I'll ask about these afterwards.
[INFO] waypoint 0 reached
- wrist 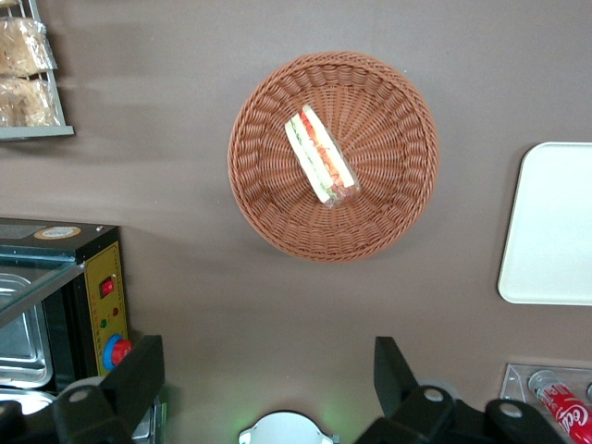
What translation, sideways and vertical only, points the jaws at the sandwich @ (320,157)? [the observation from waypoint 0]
4.1 centimeters right and 9.0 centimeters up in the gripper's frame.
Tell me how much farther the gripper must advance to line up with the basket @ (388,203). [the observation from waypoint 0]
39.7 centimeters or so.
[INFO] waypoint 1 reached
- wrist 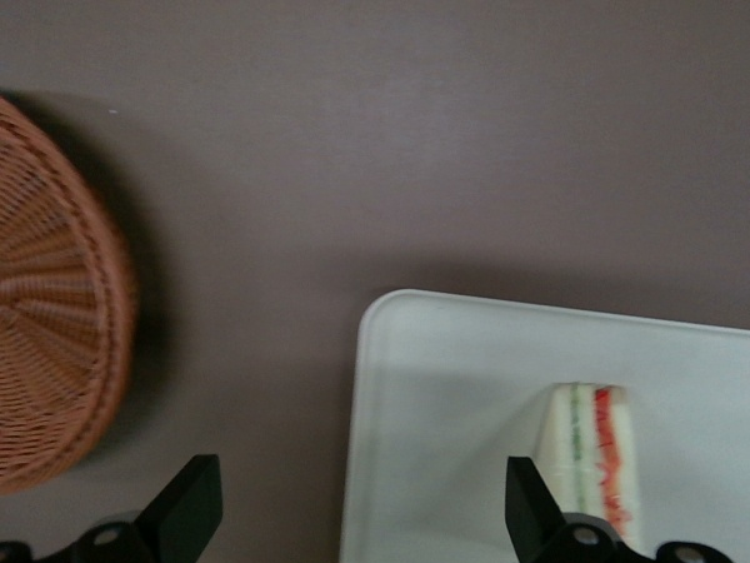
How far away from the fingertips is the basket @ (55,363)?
Something like 31.6 centimeters.
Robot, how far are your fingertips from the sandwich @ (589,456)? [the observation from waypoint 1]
My estimate: 20.6 centimeters.
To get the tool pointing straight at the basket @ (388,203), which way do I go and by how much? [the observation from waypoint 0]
15.2 centimeters right and 2.4 centimeters up in the gripper's frame.
